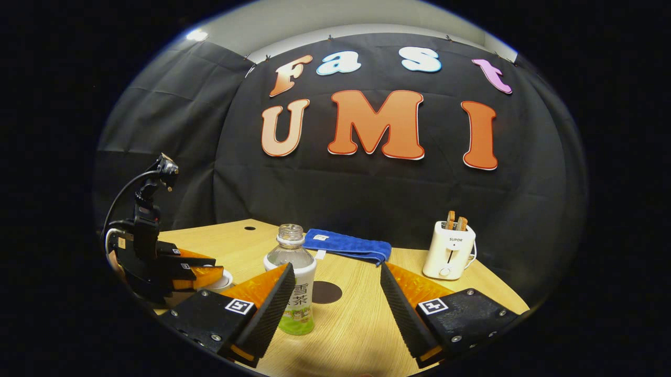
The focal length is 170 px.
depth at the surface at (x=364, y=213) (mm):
597
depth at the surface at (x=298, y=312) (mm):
168
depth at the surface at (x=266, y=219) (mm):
764
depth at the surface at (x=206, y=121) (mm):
740
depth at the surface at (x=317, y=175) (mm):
653
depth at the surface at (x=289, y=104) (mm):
708
